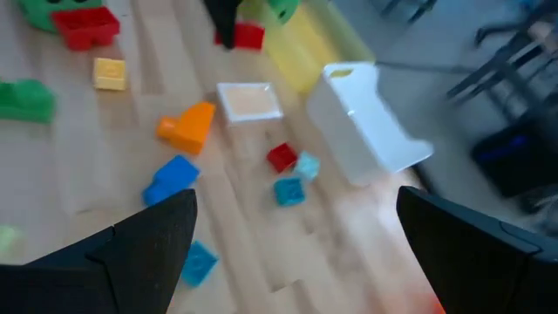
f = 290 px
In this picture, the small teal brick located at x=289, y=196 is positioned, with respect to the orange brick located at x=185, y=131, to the right.
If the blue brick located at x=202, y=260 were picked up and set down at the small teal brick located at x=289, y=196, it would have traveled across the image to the right.
